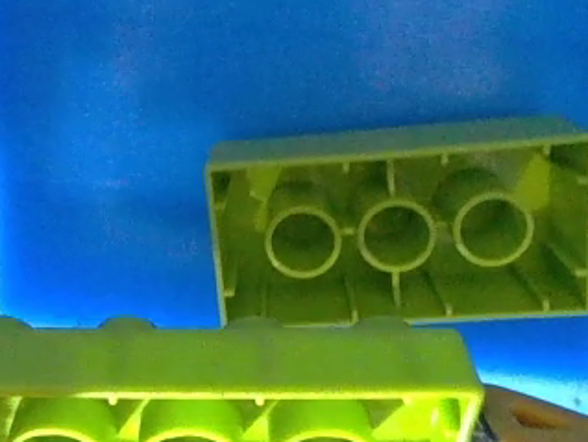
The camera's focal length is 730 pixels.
> From the camera, how far is the lime-green brick at (195, 363)?
8 cm.
> In this picture, how far from the camera is the surface at (50, 306)?
15 cm.
> how far away is the surface at (115, 313) from the camera in this shot
15 cm.
> Quick one: the surface at (583, 158) nearer the lens than the surface at (296, 368)? (Y/N)
N.
> The surface at (490, 276) is how far from the camera?
14 cm.
> From this vantage point, how far off is the surface at (10, 19)?
13 cm.
> The surface at (446, 298) — depth?
13 cm.
